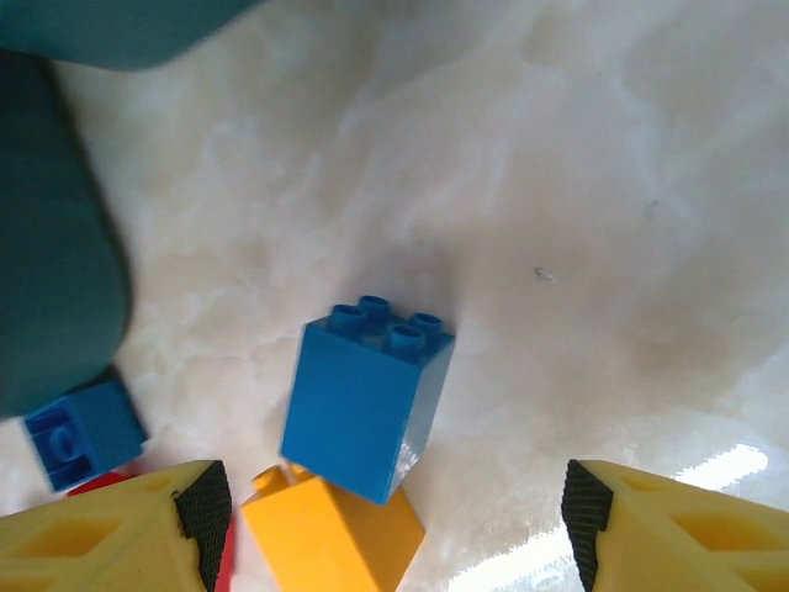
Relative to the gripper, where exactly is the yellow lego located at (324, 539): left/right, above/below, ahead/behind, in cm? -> That's 1.9 cm left, 4.0 cm down and 1.9 cm forward.
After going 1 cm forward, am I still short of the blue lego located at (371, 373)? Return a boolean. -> True
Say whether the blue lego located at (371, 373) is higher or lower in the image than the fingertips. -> In the image, the blue lego located at (371, 373) appears higher than the fingertips.
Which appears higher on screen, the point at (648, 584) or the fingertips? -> In the photo, the fingertips appear higher than the point at (648, 584).
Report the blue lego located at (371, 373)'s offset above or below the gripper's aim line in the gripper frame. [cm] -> Nudge it 0.7 cm up.
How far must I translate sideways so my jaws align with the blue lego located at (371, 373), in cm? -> Maybe 0.6 cm left.
